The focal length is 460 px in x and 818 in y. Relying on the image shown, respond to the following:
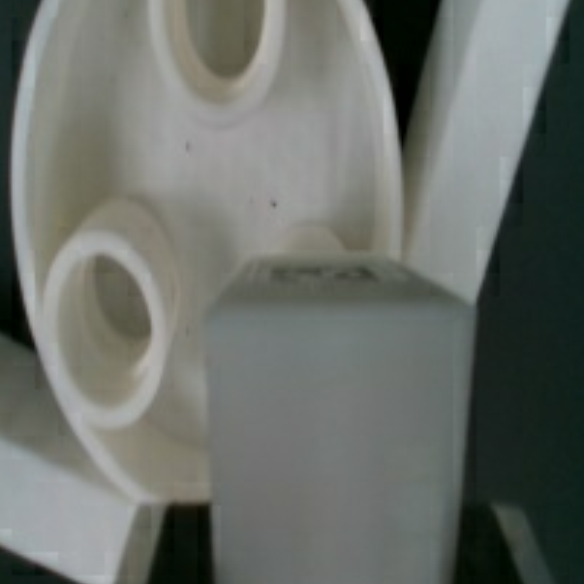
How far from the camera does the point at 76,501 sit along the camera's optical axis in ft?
0.443

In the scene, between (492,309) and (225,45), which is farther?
(492,309)

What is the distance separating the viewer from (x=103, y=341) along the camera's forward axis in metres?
0.145

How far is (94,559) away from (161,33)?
89mm

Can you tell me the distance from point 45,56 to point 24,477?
6.7cm

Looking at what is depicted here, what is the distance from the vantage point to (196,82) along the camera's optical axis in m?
0.128

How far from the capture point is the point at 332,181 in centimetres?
14.3

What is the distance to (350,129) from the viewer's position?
0.453ft

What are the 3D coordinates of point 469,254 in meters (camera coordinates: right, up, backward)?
(0.048, 0.006, -0.125)

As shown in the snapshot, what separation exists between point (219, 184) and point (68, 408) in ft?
0.185

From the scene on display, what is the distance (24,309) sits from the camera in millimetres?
155

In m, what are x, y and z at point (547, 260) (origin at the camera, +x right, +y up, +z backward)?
(0.088, 0.006, -0.158)

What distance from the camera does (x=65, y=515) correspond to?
0.445 feet

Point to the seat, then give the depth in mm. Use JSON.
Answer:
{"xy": [292, 175], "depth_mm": 142}

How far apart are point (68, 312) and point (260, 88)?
0.218ft

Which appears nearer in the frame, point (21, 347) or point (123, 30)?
point (123, 30)

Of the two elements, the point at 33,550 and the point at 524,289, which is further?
the point at 524,289

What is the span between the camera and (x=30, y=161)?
121 mm

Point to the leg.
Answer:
[338, 422]
